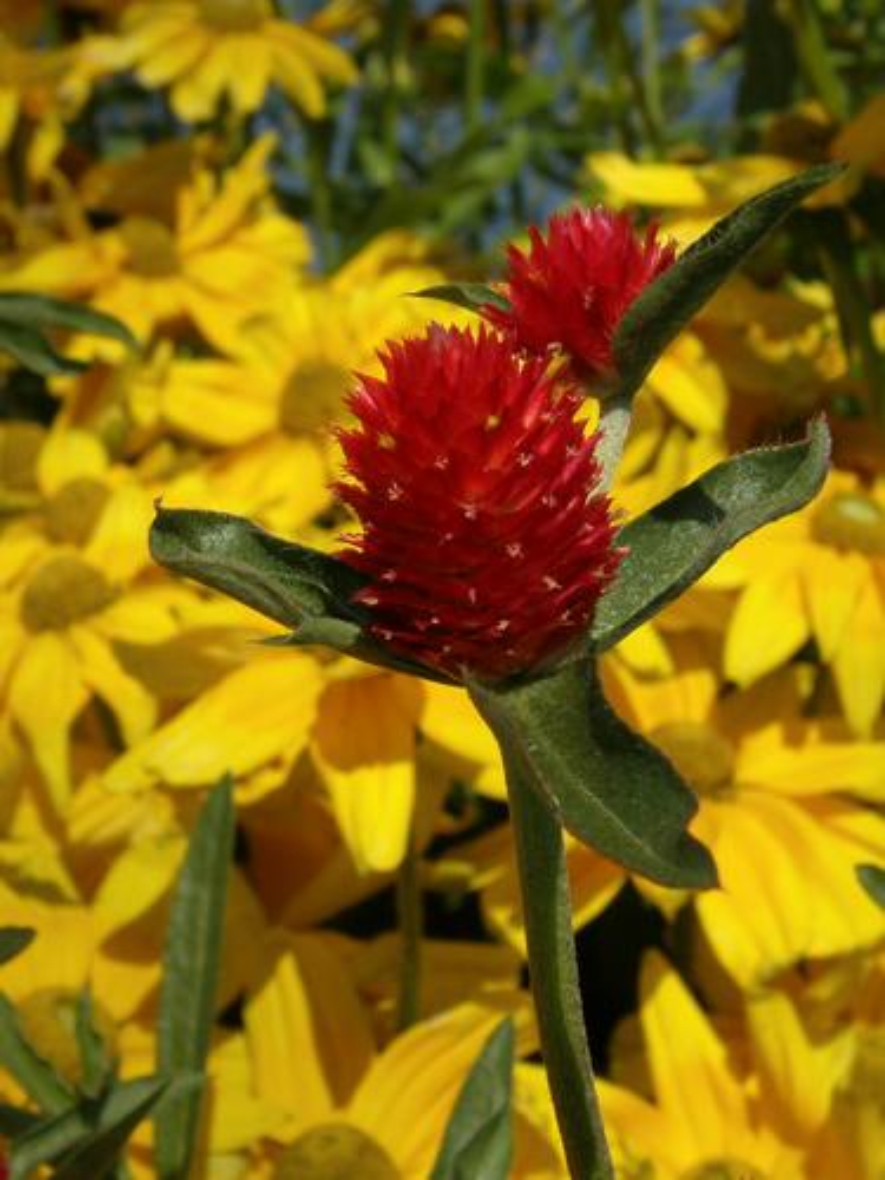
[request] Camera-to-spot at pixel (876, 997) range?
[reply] 52.4 cm
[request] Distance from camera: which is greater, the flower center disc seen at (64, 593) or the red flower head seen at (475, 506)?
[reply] The flower center disc
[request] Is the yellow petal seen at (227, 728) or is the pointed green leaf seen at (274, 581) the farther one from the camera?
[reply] The yellow petal
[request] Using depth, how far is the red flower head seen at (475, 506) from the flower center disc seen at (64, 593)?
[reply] 27.0 cm
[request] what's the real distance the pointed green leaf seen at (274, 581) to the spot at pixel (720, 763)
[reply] 21.6 cm
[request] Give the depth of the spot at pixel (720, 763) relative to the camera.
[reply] 55.9 cm
